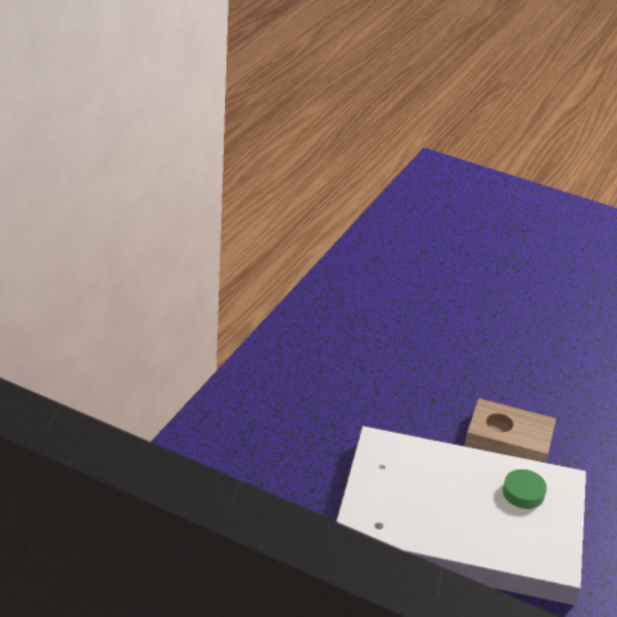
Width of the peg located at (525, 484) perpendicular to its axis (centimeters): 3.2
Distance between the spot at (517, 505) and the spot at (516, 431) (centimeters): 8.5
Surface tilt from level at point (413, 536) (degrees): 0
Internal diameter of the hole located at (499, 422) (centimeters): 2.2
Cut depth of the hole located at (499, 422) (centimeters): 0.8
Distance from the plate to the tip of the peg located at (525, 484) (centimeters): 1.0
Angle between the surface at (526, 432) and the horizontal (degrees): 0
